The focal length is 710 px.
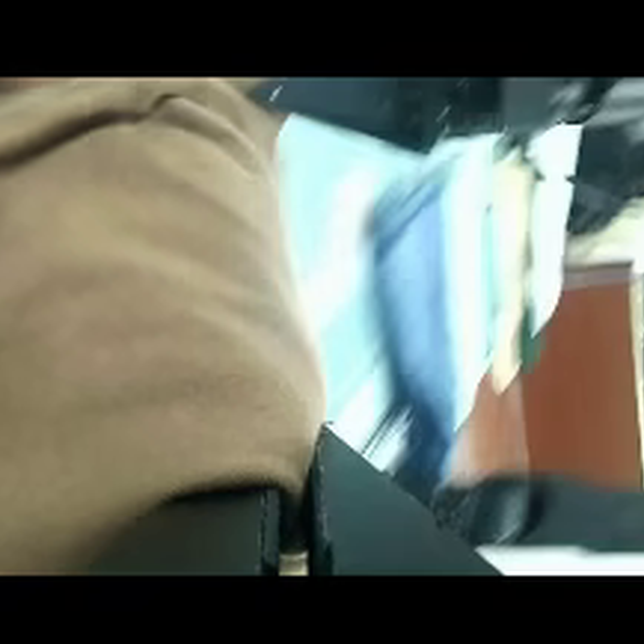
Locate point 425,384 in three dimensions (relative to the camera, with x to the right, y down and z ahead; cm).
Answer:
(11.4, 6.9, 78.8)

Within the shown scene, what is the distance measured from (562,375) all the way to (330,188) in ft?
3.562

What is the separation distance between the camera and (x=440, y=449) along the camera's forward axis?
77.1 cm

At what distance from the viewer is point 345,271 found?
2.182ft

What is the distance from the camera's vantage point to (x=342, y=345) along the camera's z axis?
2.161 feet

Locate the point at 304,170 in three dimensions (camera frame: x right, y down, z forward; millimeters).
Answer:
(-15, -125, 590)

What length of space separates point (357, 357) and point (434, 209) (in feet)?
0.805

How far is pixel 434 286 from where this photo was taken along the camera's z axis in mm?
831

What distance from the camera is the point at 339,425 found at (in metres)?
0.647

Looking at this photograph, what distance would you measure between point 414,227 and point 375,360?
0.539 ft

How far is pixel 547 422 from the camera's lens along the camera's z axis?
5.131 feet

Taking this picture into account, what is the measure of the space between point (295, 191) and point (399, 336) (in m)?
0.225

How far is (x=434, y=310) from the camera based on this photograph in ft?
2.713

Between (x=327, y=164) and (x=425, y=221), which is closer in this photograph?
(x=327, y=164)

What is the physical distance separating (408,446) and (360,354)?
128 mm

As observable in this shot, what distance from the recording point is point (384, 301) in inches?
27.85

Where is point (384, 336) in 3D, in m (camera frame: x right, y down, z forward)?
(0.062, 0.015, 0.715)

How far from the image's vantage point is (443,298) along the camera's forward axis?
0.857 metres

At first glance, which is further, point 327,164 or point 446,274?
point 446,274

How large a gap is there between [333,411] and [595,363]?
1.080 metres
